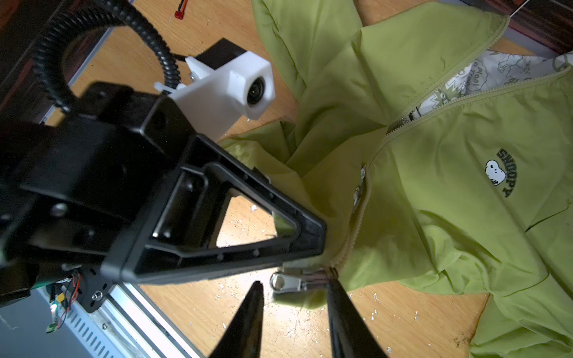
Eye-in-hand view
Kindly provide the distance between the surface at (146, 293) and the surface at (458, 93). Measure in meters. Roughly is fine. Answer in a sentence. The actual distance between the surface at (146, 293) and the surface at (458, 93) is close to 0.60 meters.
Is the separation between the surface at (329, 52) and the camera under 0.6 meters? Yes.
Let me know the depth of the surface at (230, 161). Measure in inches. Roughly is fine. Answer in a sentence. The camera sees the surface at (230, 161) at a depth of 4 inches.
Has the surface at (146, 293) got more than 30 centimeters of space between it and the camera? Yes.
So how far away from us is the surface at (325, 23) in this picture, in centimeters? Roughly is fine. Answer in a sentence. The z-distance from the camera to the surface at (325, 23) is 33 centimeters.
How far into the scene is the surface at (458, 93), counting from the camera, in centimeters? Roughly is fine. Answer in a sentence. In this image, the depth of the surface at (458, 93) is roughly 30 centimeters.
